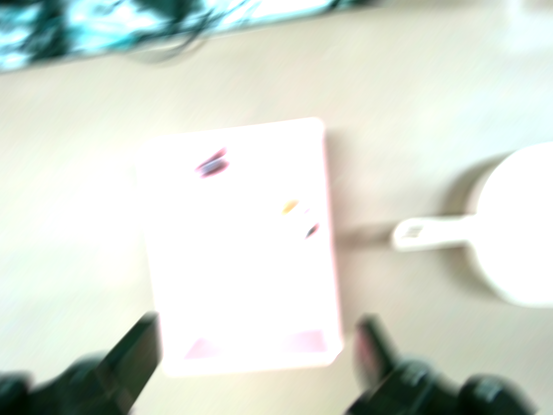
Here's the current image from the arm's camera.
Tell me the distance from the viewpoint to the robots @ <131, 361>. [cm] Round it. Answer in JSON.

{"answer_cm": 12}

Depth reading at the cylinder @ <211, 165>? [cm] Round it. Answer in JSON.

{"answer_cm": 54}

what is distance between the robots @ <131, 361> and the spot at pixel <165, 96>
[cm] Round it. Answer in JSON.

{"answer_cm": 52}

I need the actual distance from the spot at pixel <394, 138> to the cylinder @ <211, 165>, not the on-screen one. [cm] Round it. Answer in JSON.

{"answer_cm": 30}

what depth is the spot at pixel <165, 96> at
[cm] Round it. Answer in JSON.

{"answer_cm": 56}

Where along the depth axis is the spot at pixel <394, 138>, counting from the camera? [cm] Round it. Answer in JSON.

{"answer_cm": 54}

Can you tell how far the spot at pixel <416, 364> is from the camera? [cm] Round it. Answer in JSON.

{"answer_cm": 55}

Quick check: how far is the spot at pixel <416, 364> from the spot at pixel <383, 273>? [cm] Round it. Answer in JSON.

{"answer_cm": 16}

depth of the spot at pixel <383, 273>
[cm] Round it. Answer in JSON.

{"answer_cm": 55}

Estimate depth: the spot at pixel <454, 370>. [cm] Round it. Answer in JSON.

{"answer_cm": 54}

